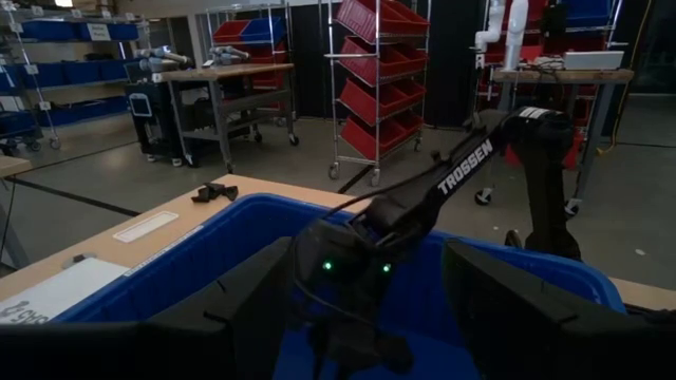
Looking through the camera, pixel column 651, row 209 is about 2.38m away.
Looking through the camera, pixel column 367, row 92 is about 3.02m away.
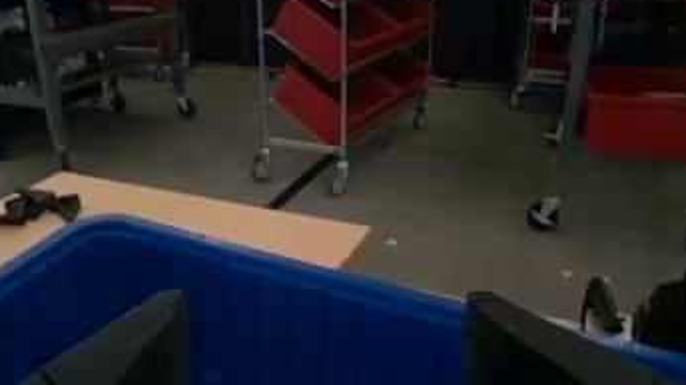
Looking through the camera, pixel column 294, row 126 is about 3.71m away.
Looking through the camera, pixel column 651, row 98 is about 2.34m away.
